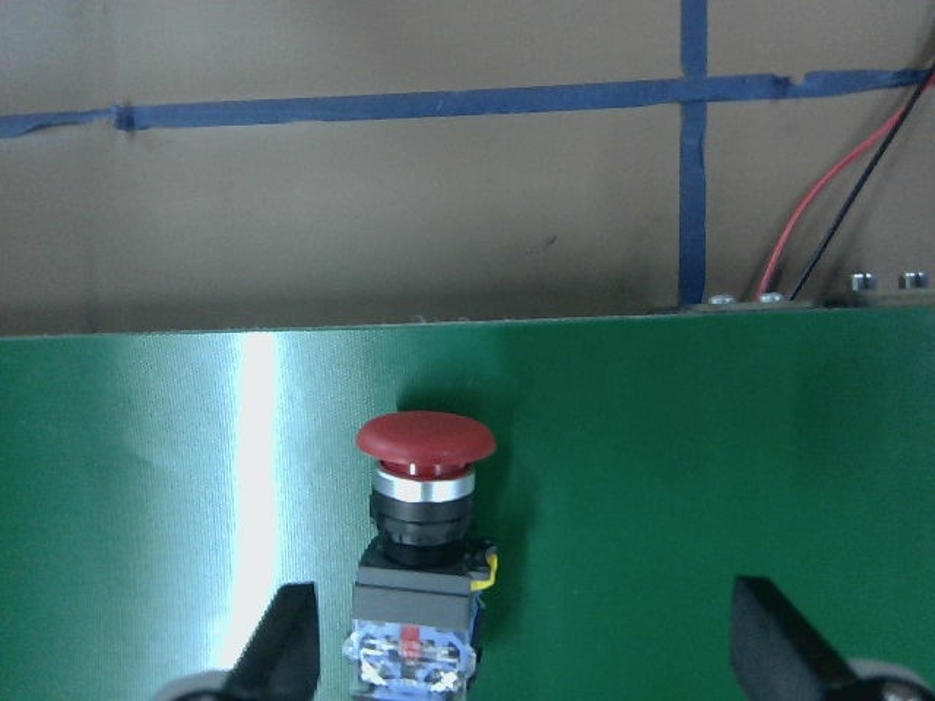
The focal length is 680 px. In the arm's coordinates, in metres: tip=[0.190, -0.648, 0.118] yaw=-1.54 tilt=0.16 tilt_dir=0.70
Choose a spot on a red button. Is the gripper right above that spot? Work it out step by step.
Red button: at (417, 444)
Going straight down, the gripper lands at: (526, 542)
Offset right in the image ≈ -0.029 m
Offset up in the image ≈ 0.034 m
Image right, in the arm's axes = (cos(yaw), sin(yaw)) = (cos(-1.54), sin(-1.54)) = (0.031, -1.000)
Image up, in the arm's axes = (-sin(yaw), cos(yaw)) = (1.000, 0.031)
Move = offset right × image right + offset up × image up = -0.029 × (0.031, -1.000) + 0.034 × (1.000, 0.031) = (0.033, 0.030) m
Goal = tip + move = (0.190, -0.648) + (0.033, 0.030) = (0.223, -0.618) m
Distance to move = √(0.033² + 0.030²) = 0.045 m
Lined up (within 0.02 m)? 0.045 ≥ 0.02, so no
